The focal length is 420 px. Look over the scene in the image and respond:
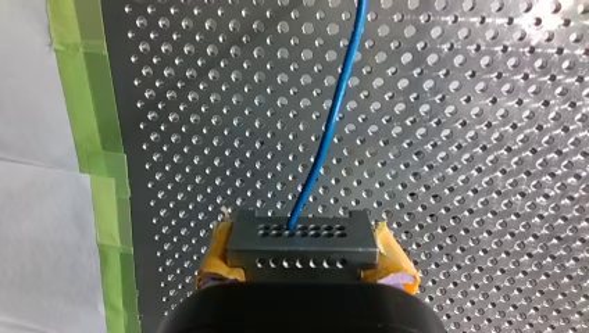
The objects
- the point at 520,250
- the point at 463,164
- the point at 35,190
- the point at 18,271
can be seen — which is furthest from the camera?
the point at 18,271

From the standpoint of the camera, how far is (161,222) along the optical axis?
0.430 m

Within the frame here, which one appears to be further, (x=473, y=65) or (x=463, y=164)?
(x=463, y=164)

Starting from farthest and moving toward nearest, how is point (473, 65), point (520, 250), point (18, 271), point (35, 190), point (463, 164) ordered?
point (18, 271), point (35, 190), point (520, 250), point (463, 164), point (473, 65)

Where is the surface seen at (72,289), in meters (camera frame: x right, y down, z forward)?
(-0.262, 0.131, 0.493)

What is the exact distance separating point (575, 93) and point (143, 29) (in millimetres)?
352

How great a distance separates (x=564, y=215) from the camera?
0.367 m

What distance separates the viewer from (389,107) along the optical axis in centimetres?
35.0

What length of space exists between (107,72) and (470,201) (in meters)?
0.343

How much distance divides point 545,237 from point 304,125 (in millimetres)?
238

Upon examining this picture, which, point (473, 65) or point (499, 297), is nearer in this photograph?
point (473, 65)

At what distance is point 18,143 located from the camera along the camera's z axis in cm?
42.0

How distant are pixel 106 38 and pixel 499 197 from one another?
369 millimetres

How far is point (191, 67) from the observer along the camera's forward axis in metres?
0.361

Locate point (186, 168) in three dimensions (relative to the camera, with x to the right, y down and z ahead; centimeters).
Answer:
(-10.5, -0.9, 40.3)

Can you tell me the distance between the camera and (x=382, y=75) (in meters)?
0.341

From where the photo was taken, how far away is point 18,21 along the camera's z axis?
368 mm

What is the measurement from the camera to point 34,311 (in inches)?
20.84

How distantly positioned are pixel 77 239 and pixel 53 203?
0.046 m

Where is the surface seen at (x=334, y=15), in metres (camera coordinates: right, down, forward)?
(0.030, -0.127, 0.329)

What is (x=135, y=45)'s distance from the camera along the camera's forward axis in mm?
361

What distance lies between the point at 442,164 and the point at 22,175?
0.417 meters

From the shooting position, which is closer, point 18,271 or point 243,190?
point 243,190
